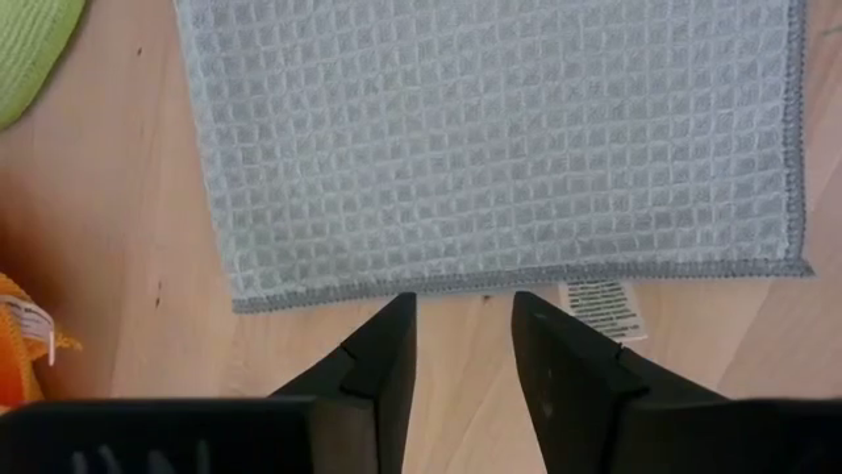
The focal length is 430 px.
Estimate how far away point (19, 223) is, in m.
0.171
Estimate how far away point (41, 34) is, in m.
0.150
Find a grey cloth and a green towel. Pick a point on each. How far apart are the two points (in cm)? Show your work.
Grey cloth: pixel (461, 145), depth ~ 15.1 cm
Green towel: pixel (50, 21), depth ~ 14.9 cm
Offset in the image plane ~ 15.1 cm
Depth offset = 15.1 - 14.9 = 0.2 cm
Distance = sqrt(offset in the image plane**2 + depth offset**2) = sqrt(15.1**2 + 0.2**2) = 15.1 cm
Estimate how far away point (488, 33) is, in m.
0.143
